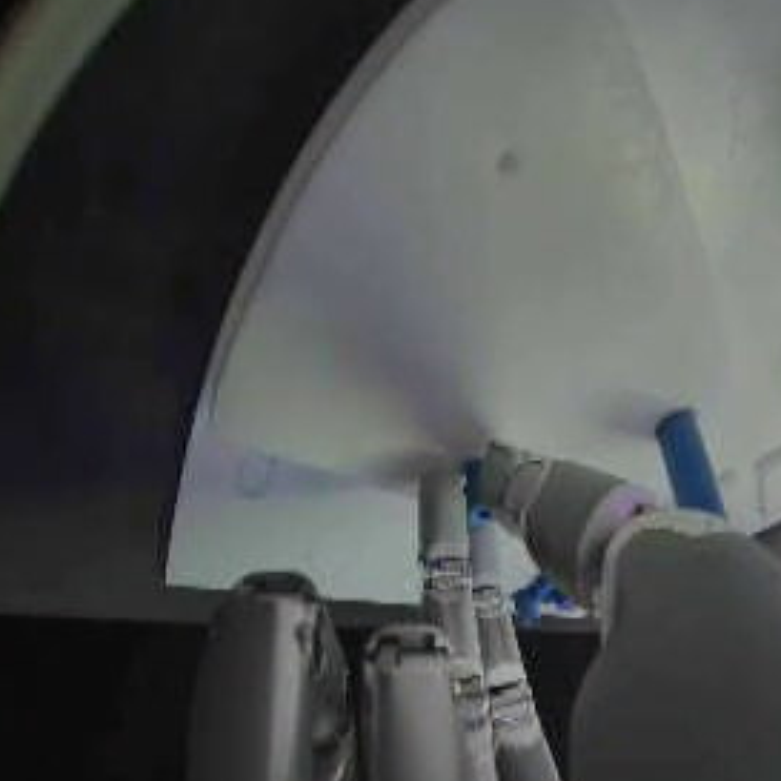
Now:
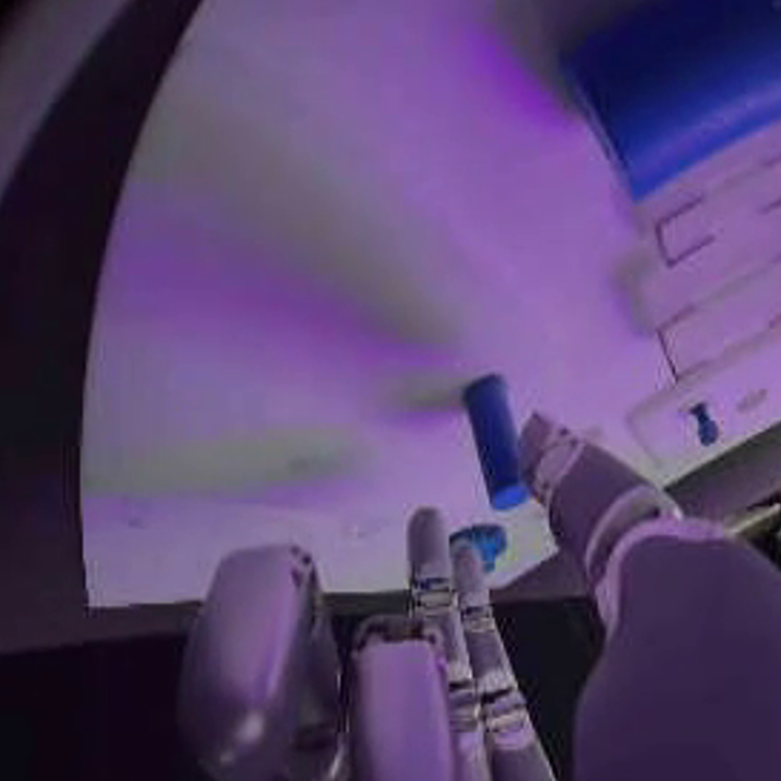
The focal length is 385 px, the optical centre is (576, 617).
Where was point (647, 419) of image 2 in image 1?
[775, 468]
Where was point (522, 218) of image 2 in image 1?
[760, 263]
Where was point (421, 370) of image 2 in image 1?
[616, 389]
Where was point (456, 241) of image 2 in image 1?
[701, 268]
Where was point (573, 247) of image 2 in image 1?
out of view
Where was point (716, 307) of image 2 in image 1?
out of view
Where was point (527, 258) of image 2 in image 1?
[749, 302]
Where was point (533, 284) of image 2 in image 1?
[743, 328]
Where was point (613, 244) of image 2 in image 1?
out of view
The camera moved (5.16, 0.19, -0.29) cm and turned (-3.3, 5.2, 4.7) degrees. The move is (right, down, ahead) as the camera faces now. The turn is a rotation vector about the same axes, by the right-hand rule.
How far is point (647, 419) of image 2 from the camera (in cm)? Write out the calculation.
Same point in image 1: (775, 468)
Lens distortion: too large to triangulate
Estimated depth ≈ 21.7 cm
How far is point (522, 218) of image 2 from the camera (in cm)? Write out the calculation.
Same point in image 1: (760, 263)
Lens distortion: too large to triangulate
Estimated depth ≈ 8.4 cm
